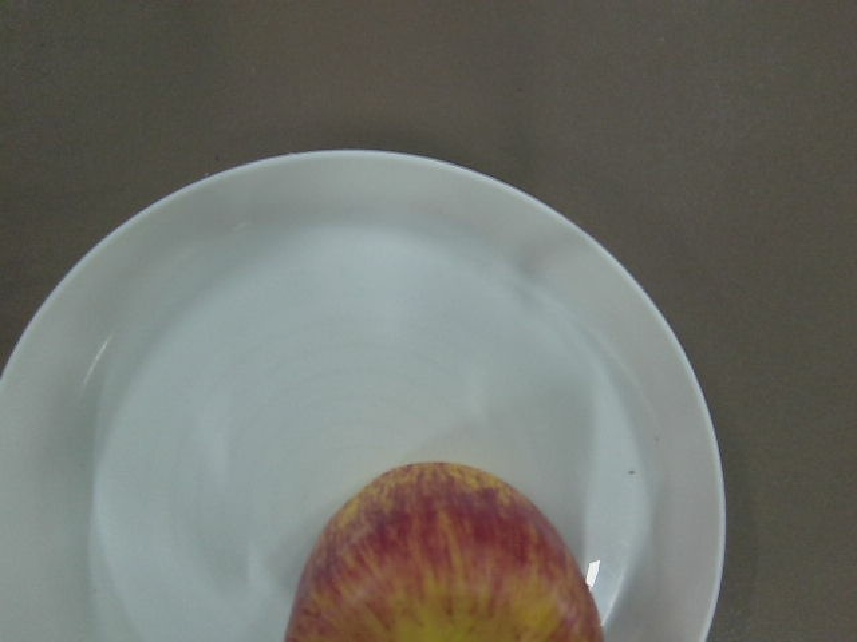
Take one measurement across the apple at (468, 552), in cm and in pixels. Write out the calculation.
True size ≈ 5.7 cm
Endpoints: (312, 552), (569, 552)
Size in the image = 569 − 312 = 257 px
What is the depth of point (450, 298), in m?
0.170
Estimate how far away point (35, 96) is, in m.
0.171
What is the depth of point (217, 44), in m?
0.172
